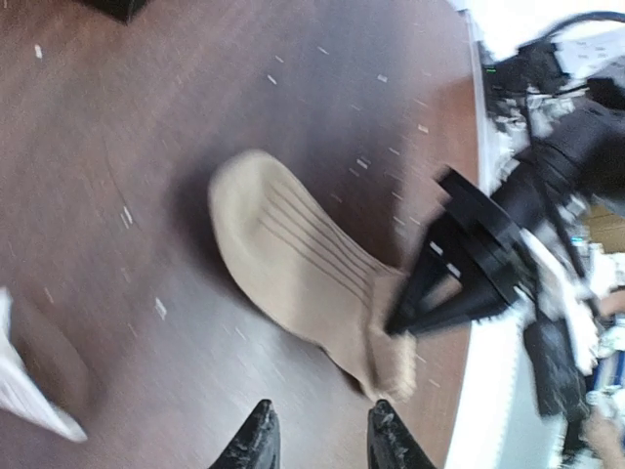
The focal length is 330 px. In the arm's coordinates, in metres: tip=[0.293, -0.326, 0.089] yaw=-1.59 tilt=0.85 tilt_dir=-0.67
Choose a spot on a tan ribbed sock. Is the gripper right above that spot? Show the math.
Tan ribbed sock: at (313, 280)
Going straight down, the gripper lands at: (234, 372)
Error right in the image ~ 0.050 m
Error up in the image ~ 0.053 m
Image right, in the arm's axes = (cos(yaw), sin(yaw)) = (cos(-1.59), sin(-1.59)) = (-0.019, -1.000)
Image up, in the arm's axes = (-sin(yaw), cos(yaw)) = (1.000, -0.019)
Move = error right * image right + error up * image up = 0.050 * (-0.019, -1.000) + 0.053 * (1.000, -0.019) = (0.052, -0.051) m
New position = tip + move = (0.293, -0.326) + (0.052, -0.051) = (0.345, -0.377) m
Length of the move = sqrt(0.052**2 + (-0.051)**2) = 0.073 m
Lined up (within 0.02 m)? 0.073 >= 0.02, so no
